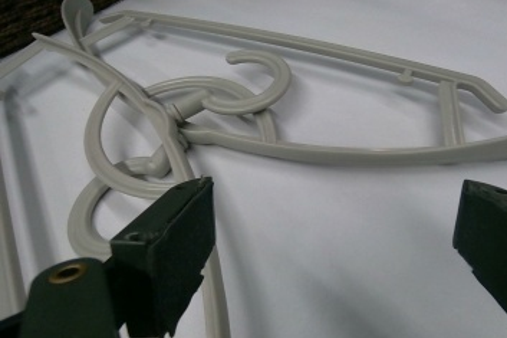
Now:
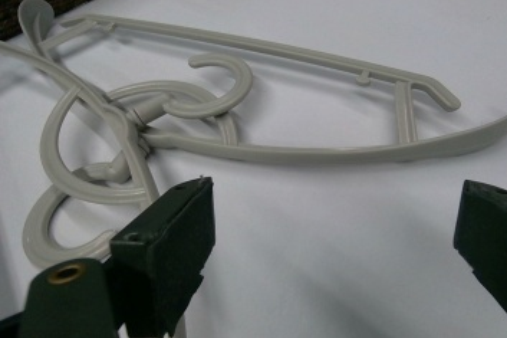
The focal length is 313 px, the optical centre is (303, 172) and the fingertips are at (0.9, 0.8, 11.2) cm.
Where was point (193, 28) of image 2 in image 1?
[228, 24]
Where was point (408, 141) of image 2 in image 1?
[454, 144]
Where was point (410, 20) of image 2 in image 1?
[452, 18]
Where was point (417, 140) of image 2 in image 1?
[463, 142]
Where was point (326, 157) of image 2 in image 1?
[368, 157]
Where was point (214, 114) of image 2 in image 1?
[252, 111]
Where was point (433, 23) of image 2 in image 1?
[477, 21]
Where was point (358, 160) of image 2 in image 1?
[400, 161]
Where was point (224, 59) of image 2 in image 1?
[262, 56]
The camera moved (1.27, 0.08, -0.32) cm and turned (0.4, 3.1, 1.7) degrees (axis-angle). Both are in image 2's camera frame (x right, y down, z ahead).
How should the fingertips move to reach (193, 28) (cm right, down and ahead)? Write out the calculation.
In image 1: (228, 24)
Lens distortion: small
Corrected for the turn = (228, 24) rotated by (-0.4, -3.1, -1.7) degrees = (206, 27)
Shift in x = 206 - 193 = 13 px
Pixels from centre = 206 - 303 = -97 px
Depth = (focal length * move right - pixels from centre * move ahead) / shift = (313 * 1.27 - (-97) * (-0.32)) / 13 = (397.51 - 31.04) / 13 = 366.47 / 13 = 28.2 cm
Right of the camera: about -10.0 cm
Down from the camera: about -13.1 cm
Offset = (right, down, depth) - fingertips = (-10.0, -13.1, 28.2) - (0.9, 0.8, 11.2) = (-10.9, -13.9, 17.0) cm
Between the fingers? no
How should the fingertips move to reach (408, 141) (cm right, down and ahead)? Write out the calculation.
In image 1: (454, 144)
Lens distortion: small
Corrected for the turn = (454, 144) rotated by (-0.4, -3.1, -1.7) degrees = (433, 143)
Shift in x = 433 - 408 = 25 px
Pixels from centre = 433 - 303 = 130 px
Depth = (focal length * move right - pixels from centre * move ahead) / shift = (313 * 1.27 - 130 * (-0.32)) / 25 = (397.51 - (-41.6)) / 25 = 439.11 / 25 = 17.6 cm
Right of the camera = (x - centre x) * depth / focal length = (408 - 303) * 17.6 / 313 = 5.9 cm
Down from the camera = (y - centre y) * depth / focal length = (141 - 172) * 17.6 / 313 = -1.7 cm
Offset = (right, down, depth) - fingertips = (5.9, -1.7, 17.6) - (0.9, 0.8, 11.2) = (5.0, -2.5, 6.4) cm
Between the fingers? no
